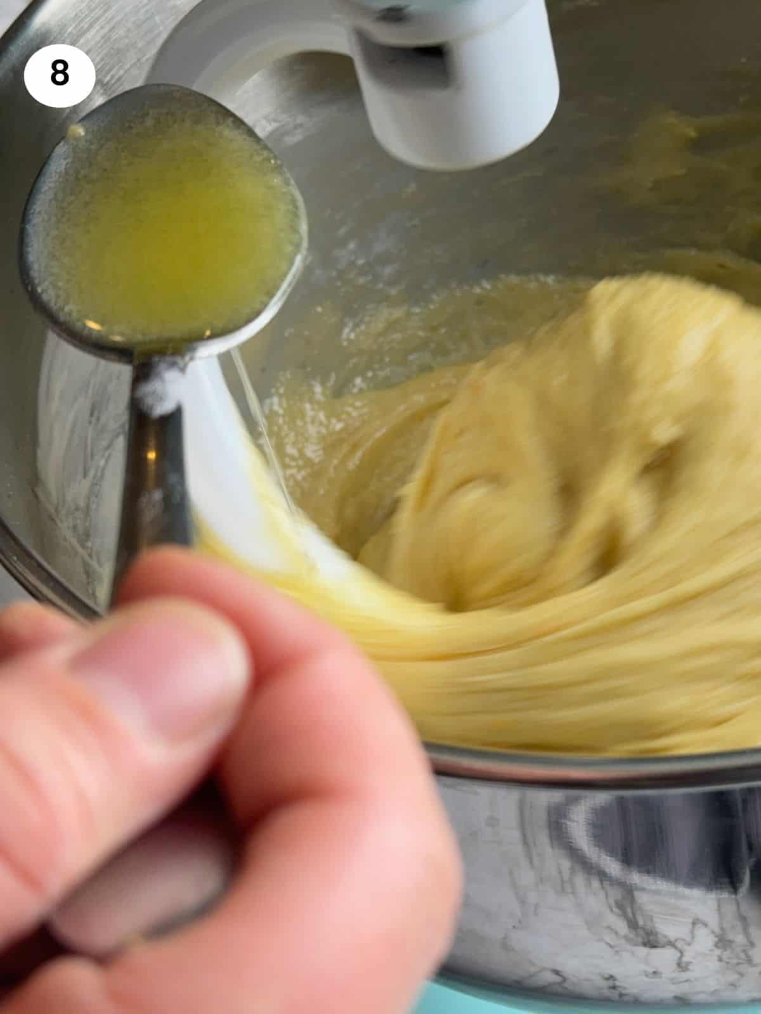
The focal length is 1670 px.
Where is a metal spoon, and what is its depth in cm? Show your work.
Location: (142, 353)
Edges: (130, 94), (158, 540)
Size in pixels = sqrt((158 - 130)^2 + (540 - 94)^2) = 447 px
Real size: about 6.3 cm
Depth = focal length * real size / size in pixels = 1670 * 6.3 / 447 = 23.5 cm
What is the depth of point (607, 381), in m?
0.291
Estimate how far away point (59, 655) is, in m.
0.156
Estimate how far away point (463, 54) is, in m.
0.233
